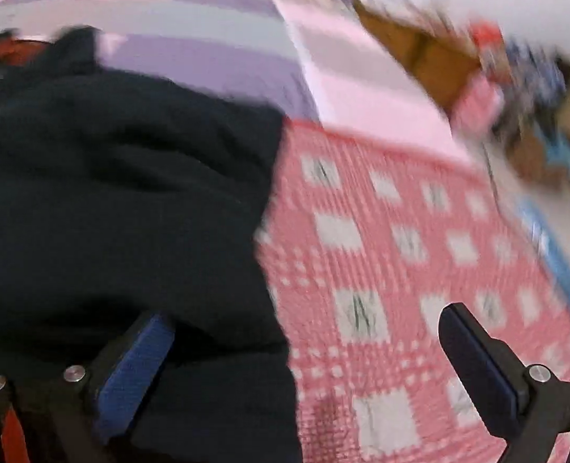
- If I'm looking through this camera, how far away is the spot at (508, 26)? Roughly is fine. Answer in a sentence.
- The spot at (508, 26) appears at a camera distance of 153 centimeters.
